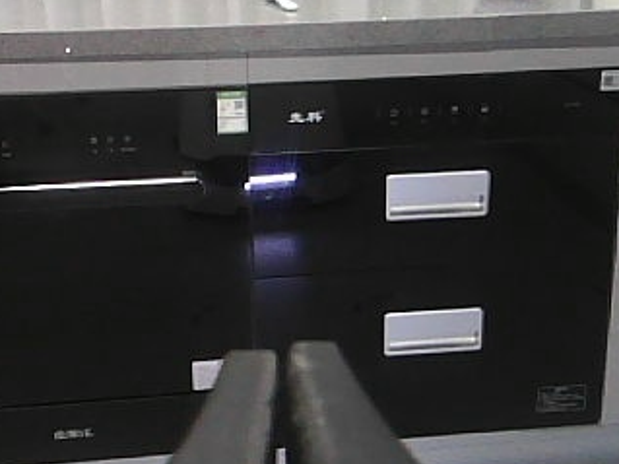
In terms of distance from the camera, by what margin does the spot at pixel (524, 280) exceed the spot at pixel (160, 59)? (in metres) Number only.
0.22
Please report the distance between the lens and the black oven at (43, 247). (in metres) Number only.
1.43
How far off is the spot at pixel (317, 247) from whoever took this picture? (in metres) Number only.
1.52
the camera and the spot at pixel (264, 247) less than 3 meters apart?
Yep.
